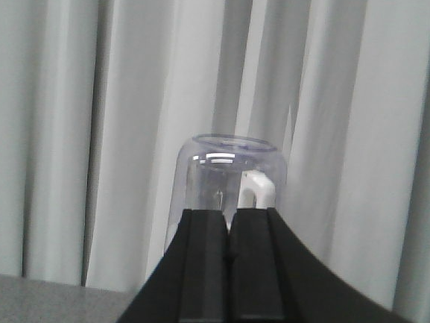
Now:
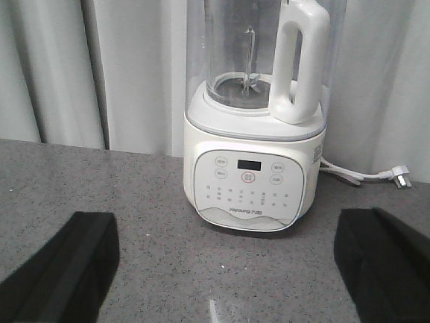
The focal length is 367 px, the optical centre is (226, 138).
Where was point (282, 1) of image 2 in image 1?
[242, 174]
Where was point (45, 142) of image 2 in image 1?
[25, 273]
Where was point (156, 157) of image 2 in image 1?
[128, 295]
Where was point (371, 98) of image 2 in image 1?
[315, 249]
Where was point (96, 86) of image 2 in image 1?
[86, 226]
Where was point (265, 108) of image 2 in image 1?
hidden
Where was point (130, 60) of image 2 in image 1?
[120, 206]
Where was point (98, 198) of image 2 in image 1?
out of view
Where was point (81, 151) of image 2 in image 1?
[59, 287]
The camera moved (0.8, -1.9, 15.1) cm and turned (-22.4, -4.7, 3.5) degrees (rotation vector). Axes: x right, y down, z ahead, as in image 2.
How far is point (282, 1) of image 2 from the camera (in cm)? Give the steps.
Same point in image 1: (242, 174)
Lens distortion: small
Without the rotation = (242, 174) rotated by (22.4, 4.7, -3.5) degrees = (272, 25)
Parallax in y = 25 - 1 = 24 px
Pixels from centre = 25 - 138 = -113 px
Depth = (focal length × move down - pixels from centre × move ahead) / parallax = (367 × (-1.9) - (-113) × 15.1) / 24 = (-697.3 - (-1706.3)) / 24 = 1009 / 24 = 42.0 cm
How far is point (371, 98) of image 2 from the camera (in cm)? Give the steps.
Same point in image 1: (315, 249)
Lens distortion: small
Without the rotation = (315, 249) rotated by (22.4, 4.7, -3.5) degrees = (346, 97)
Parallax in x = 346 - 371 = -25 px
Pixels from centre = 346 - 226 = 120 px
Depth = (focal length × move right - pixels from centre × move ahead) / parallax = (367 × 0.8 - 120 × 15.1) / (-25) = (293.6 - 1812) / (-25) = -1518.4 / (-25) = 60.7 cm
